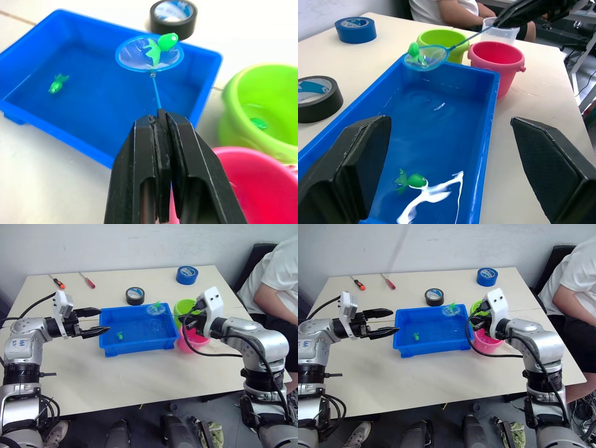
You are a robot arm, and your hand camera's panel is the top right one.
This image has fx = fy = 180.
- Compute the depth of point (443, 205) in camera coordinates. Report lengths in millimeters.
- ~202 millimeters
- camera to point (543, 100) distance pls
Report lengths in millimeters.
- ~400 millimeters
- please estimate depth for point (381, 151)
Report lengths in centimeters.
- ~8.1 centimeters
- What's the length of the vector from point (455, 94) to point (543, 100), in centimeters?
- ~20.2 centimeters
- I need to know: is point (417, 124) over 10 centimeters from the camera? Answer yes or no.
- Yes
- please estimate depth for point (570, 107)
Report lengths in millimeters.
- ~387 millimeters
